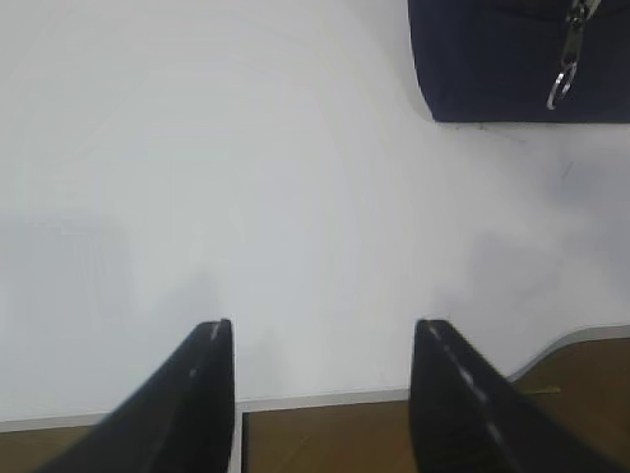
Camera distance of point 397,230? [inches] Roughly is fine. 14 in
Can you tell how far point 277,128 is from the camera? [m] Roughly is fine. 0.39 m
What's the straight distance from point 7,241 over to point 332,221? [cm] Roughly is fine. 18 cm
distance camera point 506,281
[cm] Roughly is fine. 32 cm
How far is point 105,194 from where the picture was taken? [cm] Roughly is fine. 37 cm
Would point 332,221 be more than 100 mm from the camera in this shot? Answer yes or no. yes
